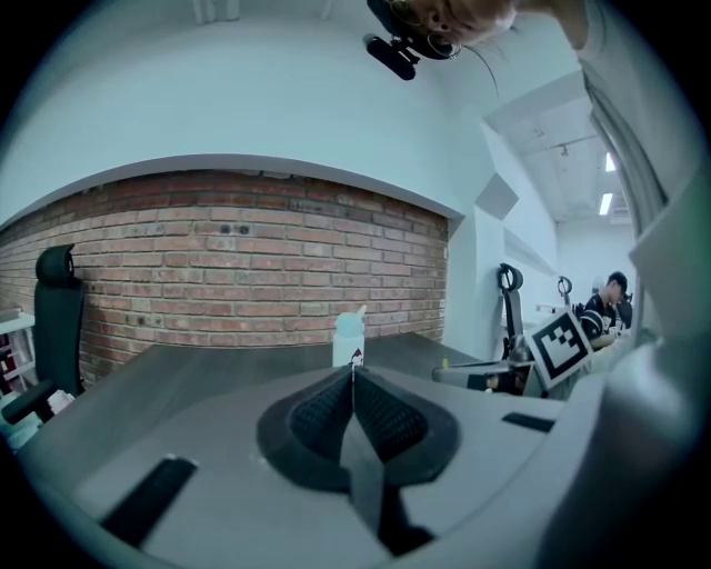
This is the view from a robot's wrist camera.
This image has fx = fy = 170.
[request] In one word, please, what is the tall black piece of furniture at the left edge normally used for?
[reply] Sitting
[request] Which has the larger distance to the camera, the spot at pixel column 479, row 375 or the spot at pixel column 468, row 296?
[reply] spot at pixel column 468, row 296
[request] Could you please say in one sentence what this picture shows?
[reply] It is a wide-angle view from a gripper with dark jaws, facing a tabletop in an indoor room with a person leaning in at the top.
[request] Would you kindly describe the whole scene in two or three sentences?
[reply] A fisheye camera looks past a gripper's dark jaws at a dark table with a small pale container on it, in front of a brick wall set below a pale upper wall. Part of a person's face and arm shows at the top right, and another person in dark clothing sits in the background on the right. Black chairs stand on both sides, and a black-and-white square marker is visible on the right.
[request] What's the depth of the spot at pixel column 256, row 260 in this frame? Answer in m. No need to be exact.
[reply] 0.55
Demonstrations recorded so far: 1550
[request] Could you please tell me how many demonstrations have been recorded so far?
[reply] So far, 1550 demonstrations have been recorded.
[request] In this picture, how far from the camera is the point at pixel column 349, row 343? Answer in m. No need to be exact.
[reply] 0.40
